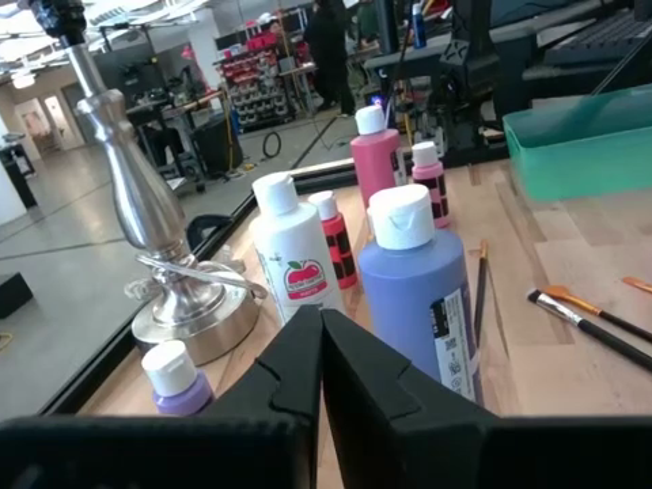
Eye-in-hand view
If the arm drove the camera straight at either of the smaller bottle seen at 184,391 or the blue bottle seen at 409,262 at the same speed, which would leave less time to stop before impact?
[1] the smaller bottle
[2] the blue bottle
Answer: [2] the blue bottle
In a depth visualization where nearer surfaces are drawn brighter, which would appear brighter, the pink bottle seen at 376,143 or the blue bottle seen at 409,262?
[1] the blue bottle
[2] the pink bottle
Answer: [1] the blue bottle
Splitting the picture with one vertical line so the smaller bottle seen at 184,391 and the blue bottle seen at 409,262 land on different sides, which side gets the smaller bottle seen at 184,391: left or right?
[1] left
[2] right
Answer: [1] left
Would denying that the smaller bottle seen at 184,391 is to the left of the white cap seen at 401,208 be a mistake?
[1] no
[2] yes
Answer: [2] yes
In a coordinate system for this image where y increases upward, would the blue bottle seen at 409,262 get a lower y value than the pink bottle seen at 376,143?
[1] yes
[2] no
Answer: [1] yes
